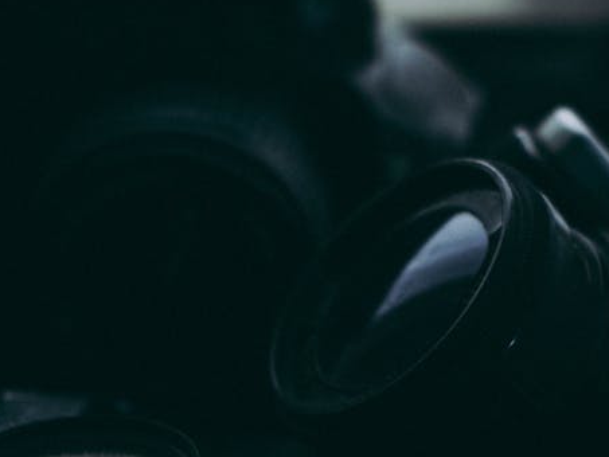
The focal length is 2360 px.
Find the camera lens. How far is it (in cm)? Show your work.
Location: (447, 311)
Opposite edges: (272, 360), (605, 262)
Size in pixels = sqrt((605 - 272)**2 + (360 - 262)**2) = 347 px
Physical size ~ 6.5 cm
Depth = focal length * physical size / size in pixels = 2360 * 6.5 / 347 = 44.2 cm
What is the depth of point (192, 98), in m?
0.536
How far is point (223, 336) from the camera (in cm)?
53.9
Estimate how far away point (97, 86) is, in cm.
55.7
